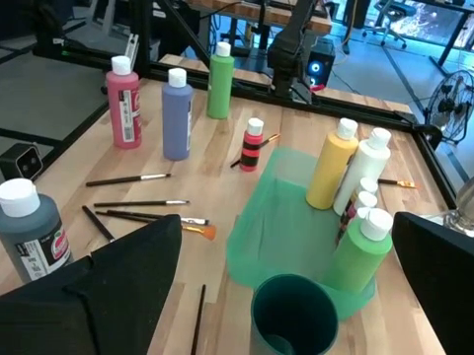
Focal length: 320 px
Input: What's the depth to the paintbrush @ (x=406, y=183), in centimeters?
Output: 66.4 centimetres
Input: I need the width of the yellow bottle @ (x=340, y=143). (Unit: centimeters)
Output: 4.2 centimetres
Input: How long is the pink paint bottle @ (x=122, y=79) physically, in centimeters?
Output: 16.3 centimetres
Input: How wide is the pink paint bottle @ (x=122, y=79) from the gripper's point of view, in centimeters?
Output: 4.7 centimetres
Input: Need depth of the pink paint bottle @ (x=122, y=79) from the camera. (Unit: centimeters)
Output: 51.3 centimetres
